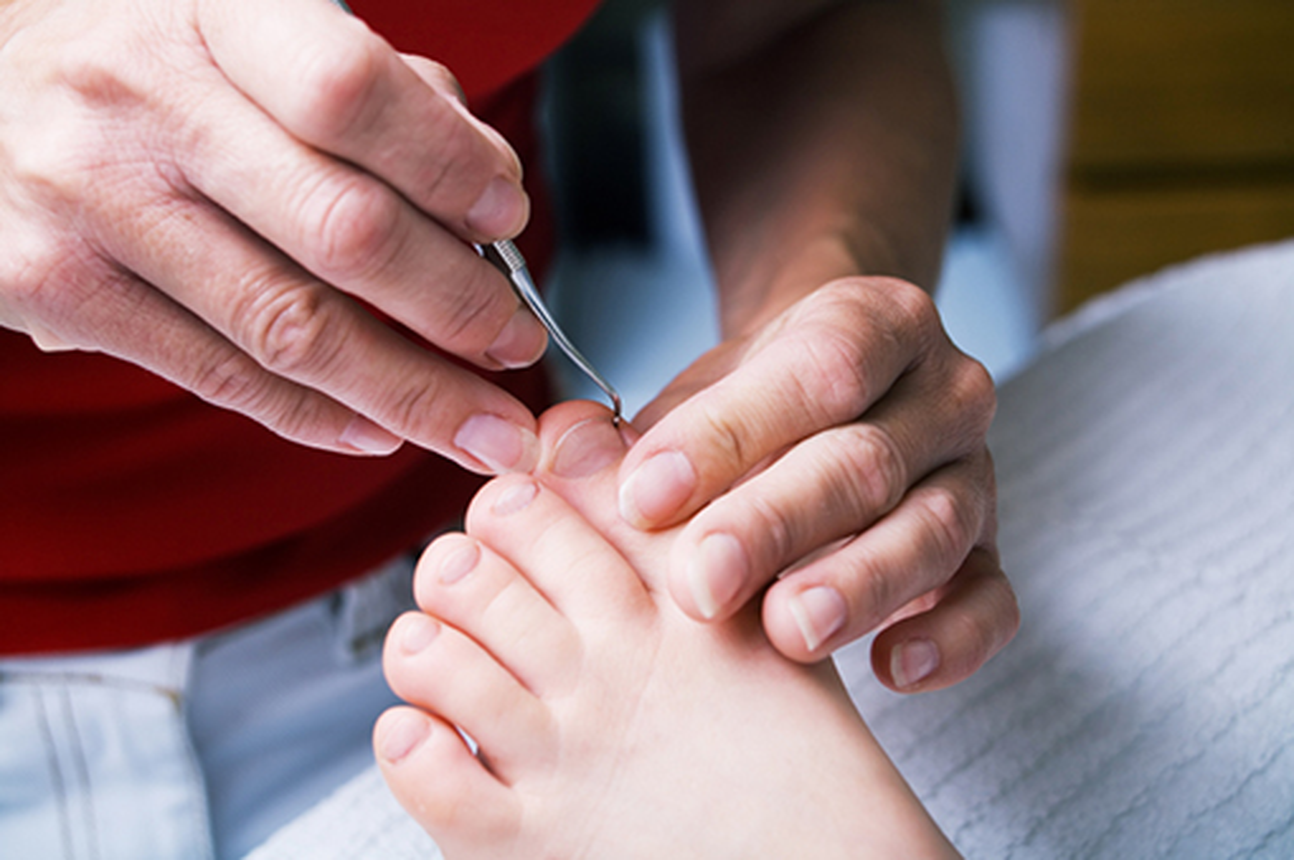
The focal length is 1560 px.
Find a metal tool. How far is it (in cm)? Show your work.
Location: (536, 305)
Endpoints: (493, 244), (620, 414)
Size in the image = √((620 − 493)² + (414 − 244)²) = 212 px
Real size ≈ 3.7 cm
Distance = focal length × real size ÷ size in the image = 1560 × 3.7 ÷ 212 = 27.2 cm
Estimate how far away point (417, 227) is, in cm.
24.6
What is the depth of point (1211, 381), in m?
0.40
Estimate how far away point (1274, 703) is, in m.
0.31
